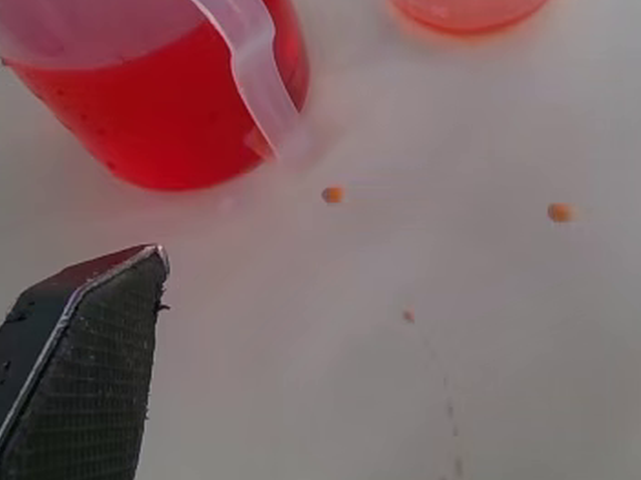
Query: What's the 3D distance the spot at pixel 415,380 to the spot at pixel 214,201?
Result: 8.8 cm
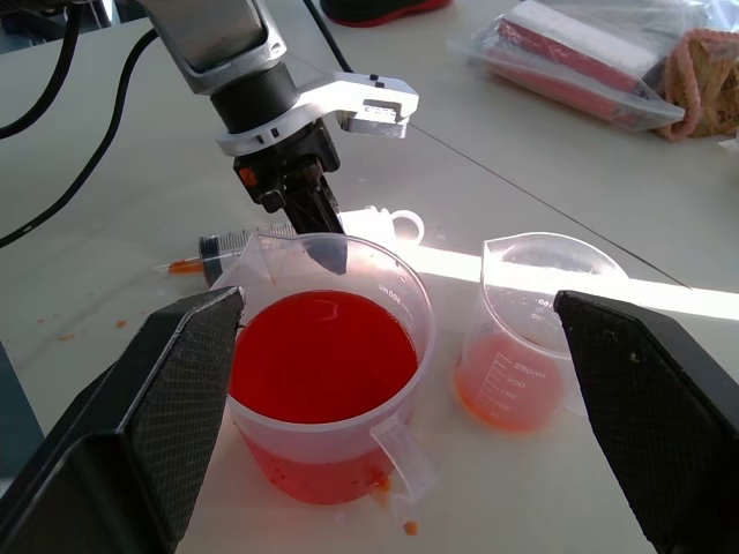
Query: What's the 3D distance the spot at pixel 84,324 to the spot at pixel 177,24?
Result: 19.5 cm
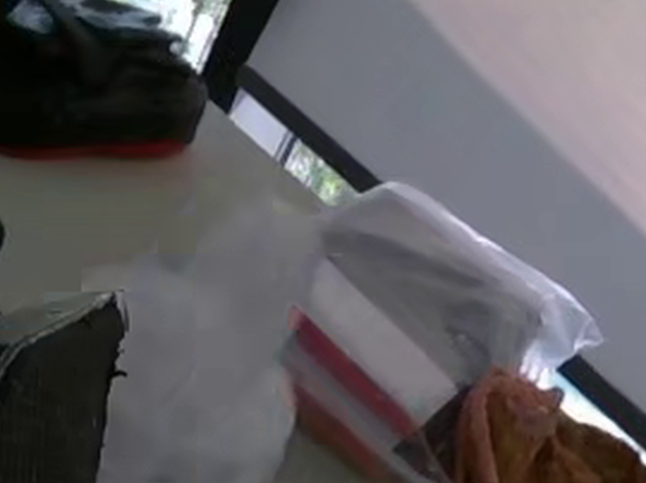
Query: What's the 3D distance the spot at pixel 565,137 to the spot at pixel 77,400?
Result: 96.2 cm
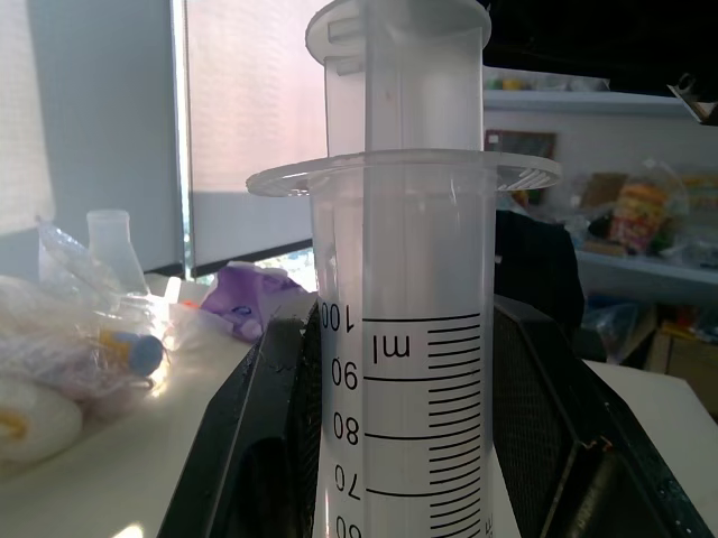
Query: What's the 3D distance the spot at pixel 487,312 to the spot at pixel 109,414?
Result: 38.5 cm
